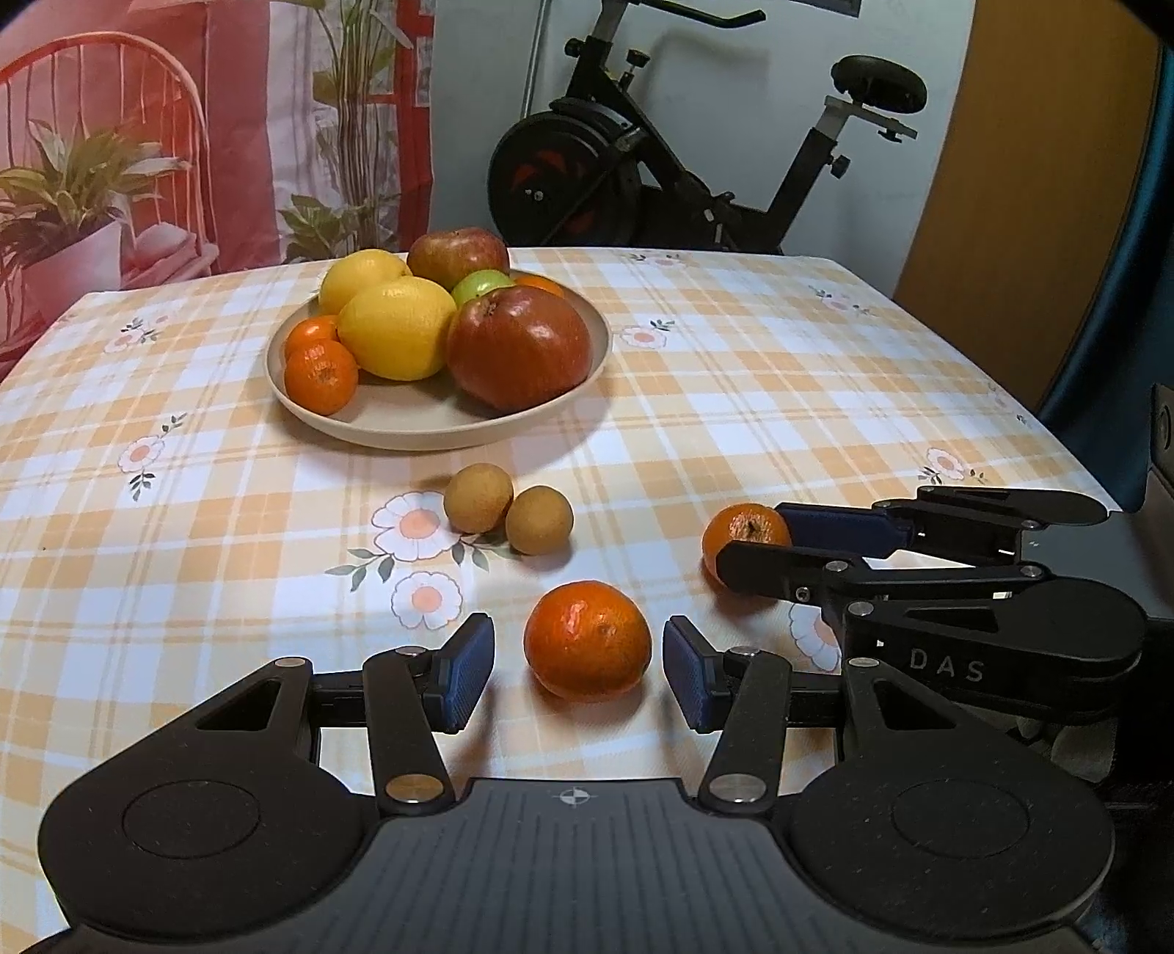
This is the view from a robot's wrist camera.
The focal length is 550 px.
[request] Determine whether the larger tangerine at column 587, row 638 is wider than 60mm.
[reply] no
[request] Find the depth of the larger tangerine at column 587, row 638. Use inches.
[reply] 6.2in
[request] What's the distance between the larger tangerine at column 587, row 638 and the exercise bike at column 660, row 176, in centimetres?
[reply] 126.6cm
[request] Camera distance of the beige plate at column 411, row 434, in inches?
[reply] 8.8in
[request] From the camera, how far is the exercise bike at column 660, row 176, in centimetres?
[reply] 112.2cm
